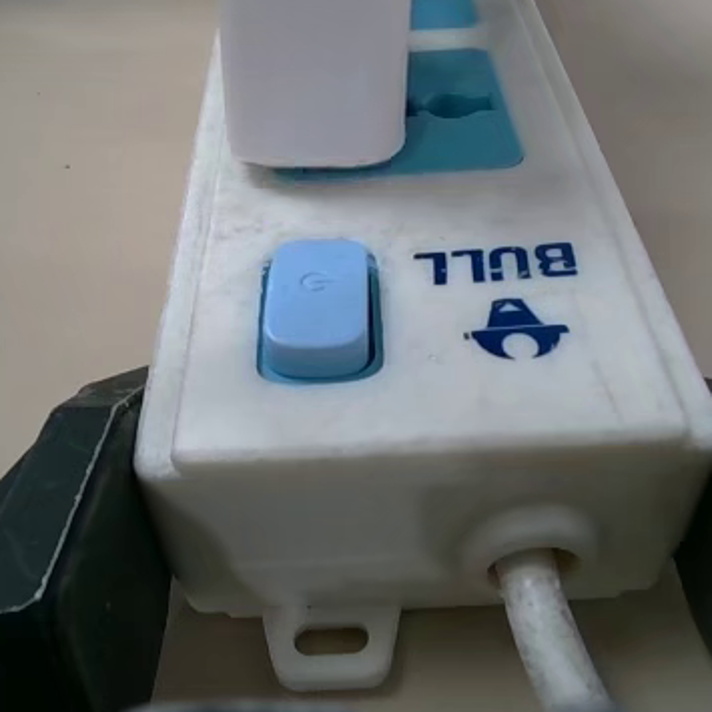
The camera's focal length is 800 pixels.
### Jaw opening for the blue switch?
1.1 cm.

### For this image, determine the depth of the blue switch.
7.9 cm.

